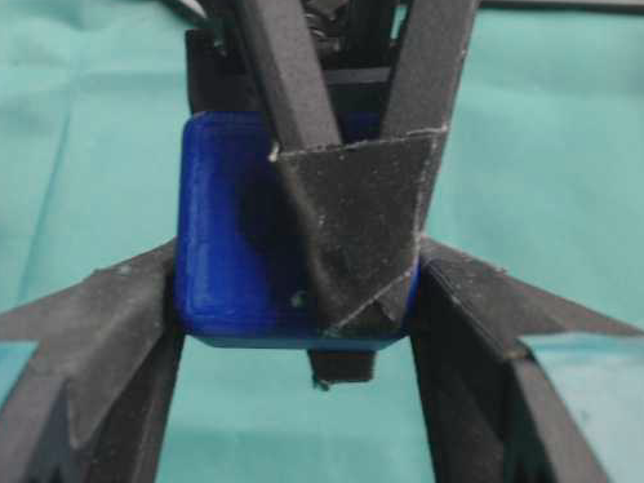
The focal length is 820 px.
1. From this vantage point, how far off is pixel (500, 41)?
about 23.7 in
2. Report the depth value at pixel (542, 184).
about 20.7 in
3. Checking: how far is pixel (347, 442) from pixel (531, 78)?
about 11.9 in
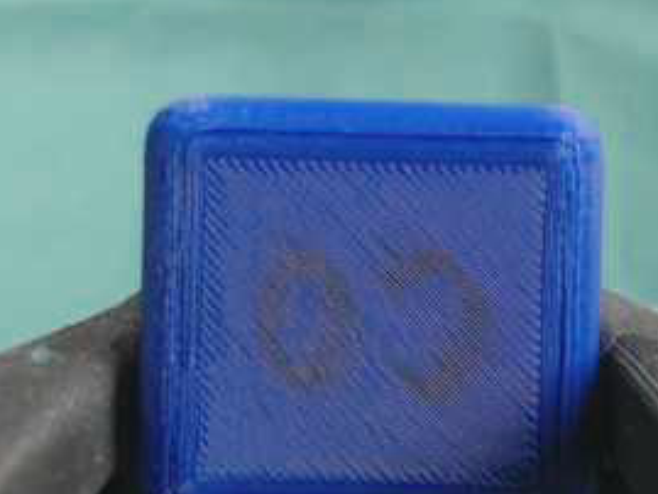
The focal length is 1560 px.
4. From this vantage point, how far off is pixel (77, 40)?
about 22.0 in
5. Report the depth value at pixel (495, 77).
about 21.8 in
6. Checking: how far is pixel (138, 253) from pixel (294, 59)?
about 4.0 in
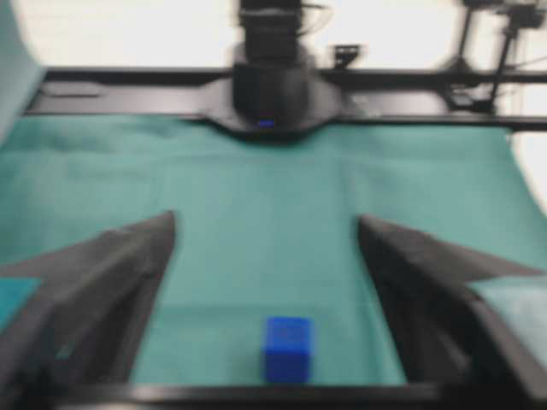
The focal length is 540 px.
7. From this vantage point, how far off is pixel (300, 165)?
about 27.3 in
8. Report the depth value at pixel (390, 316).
about 5.5 in
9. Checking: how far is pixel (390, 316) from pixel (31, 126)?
about 28.8 in
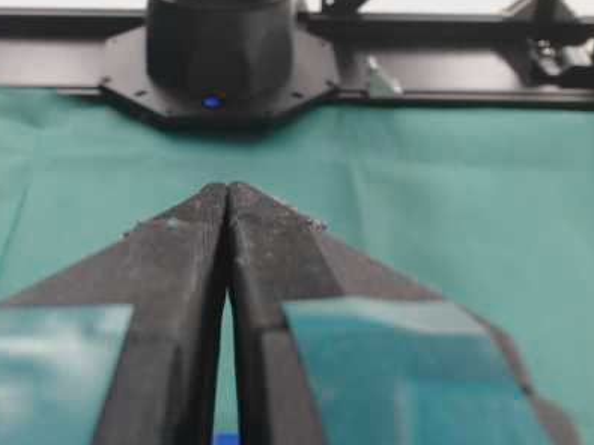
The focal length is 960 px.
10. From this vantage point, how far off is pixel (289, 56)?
about 31.1 in
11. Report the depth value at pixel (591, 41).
about 37.0 in
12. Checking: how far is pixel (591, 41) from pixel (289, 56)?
about 12.9 in
